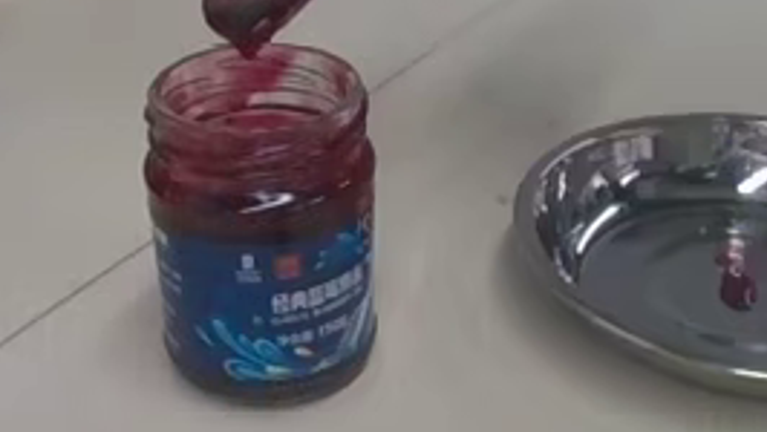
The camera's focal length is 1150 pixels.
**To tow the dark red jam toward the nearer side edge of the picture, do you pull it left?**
Yes

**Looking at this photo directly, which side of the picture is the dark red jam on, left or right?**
Left

